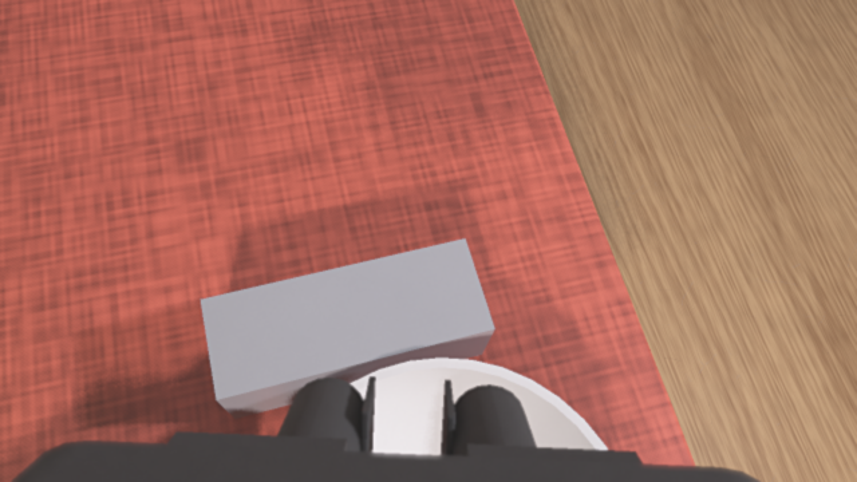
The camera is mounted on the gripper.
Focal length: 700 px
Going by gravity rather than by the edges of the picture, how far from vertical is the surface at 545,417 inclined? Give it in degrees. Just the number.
20
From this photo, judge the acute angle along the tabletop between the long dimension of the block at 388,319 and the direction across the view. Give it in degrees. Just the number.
16
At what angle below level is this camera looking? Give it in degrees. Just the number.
65
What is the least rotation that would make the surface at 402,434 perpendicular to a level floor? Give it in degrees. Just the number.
47
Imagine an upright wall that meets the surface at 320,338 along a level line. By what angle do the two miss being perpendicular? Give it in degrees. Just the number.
0
